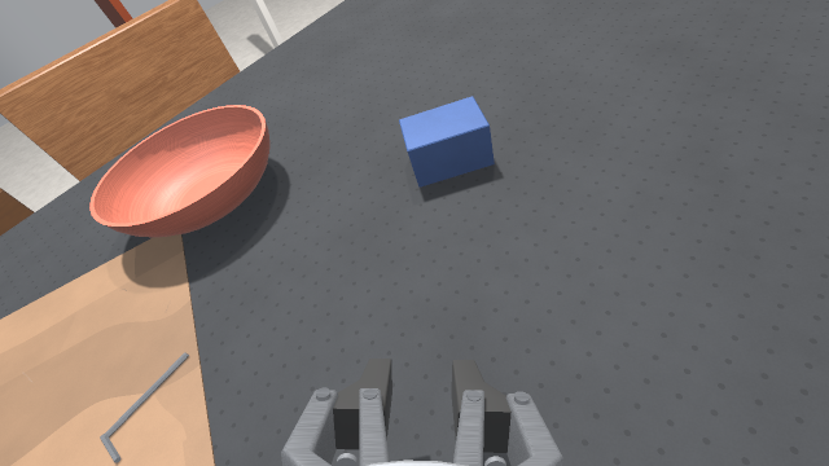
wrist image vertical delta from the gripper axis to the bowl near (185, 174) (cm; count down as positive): -4.0
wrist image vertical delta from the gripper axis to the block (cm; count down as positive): -7.6
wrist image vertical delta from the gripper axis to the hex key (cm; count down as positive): 5.5
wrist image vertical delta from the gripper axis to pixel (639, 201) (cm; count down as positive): -4.7
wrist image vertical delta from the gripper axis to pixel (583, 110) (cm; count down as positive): -9.5
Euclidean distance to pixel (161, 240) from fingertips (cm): 26.0
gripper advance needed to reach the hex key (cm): 4.1
